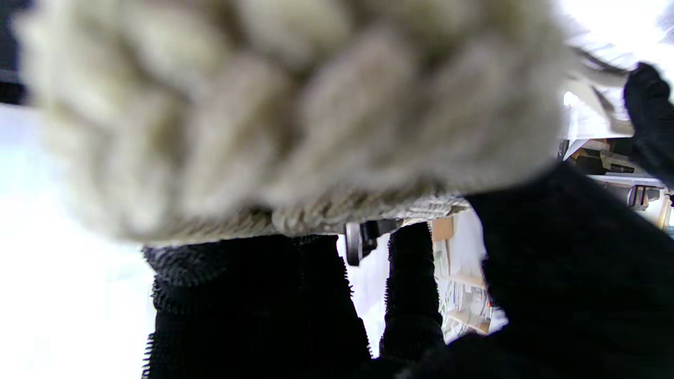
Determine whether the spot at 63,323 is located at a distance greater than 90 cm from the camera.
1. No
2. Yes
1
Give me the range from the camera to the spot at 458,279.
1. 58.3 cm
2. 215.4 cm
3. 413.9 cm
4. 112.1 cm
4
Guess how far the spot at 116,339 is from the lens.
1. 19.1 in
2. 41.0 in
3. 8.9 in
1
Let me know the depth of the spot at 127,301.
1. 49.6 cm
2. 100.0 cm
1
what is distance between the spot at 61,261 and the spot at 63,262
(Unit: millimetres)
4 mm
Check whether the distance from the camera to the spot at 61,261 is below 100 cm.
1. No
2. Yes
2
